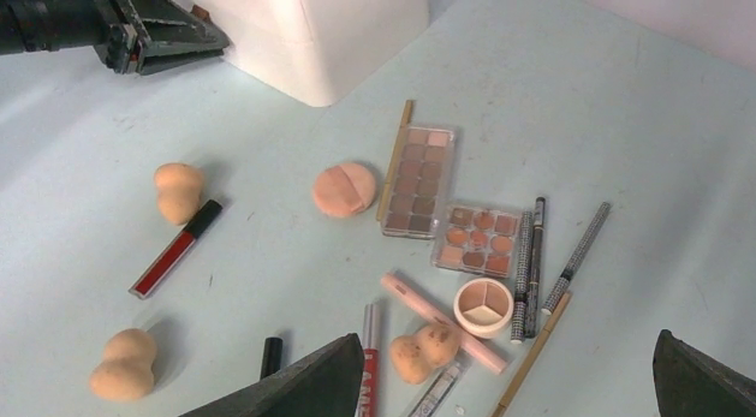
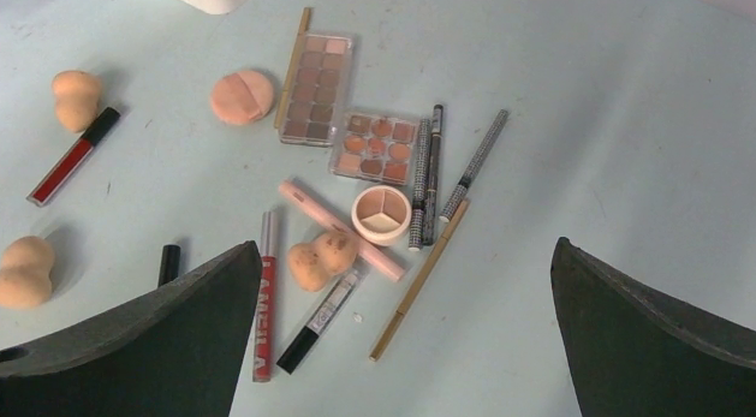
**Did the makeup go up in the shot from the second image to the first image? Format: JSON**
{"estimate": "no"}

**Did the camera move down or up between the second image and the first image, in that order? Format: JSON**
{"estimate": "up"}

